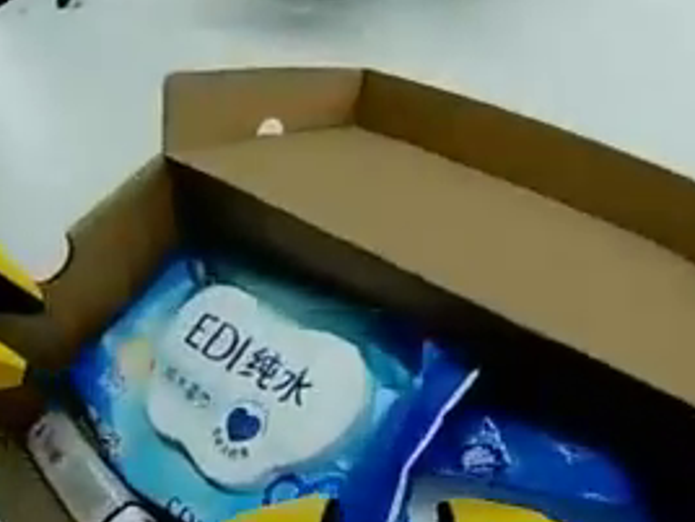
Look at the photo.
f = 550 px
The camera's distance to point (x=413, y=518) comes out to 15.9 cm.
By my estimate, point (x=540, y=110) is 37.4 cm from the camera.
Looking through the camera, point (x=175, y=466) is about 20.4 cm away.
As the crow flies, point (x=86, y=398) to point (x=439, y=463) is 16.8 cm.
Between point (x=439, y=463) and point (x=86, y=398), the one more in the foreground is point (x=439, y=463).
From where the picture was taken, point (x=9, y=320) is about 20.8 cm away.
Point (x=322, y=336) has a depth from the camera of 21.2 cm.
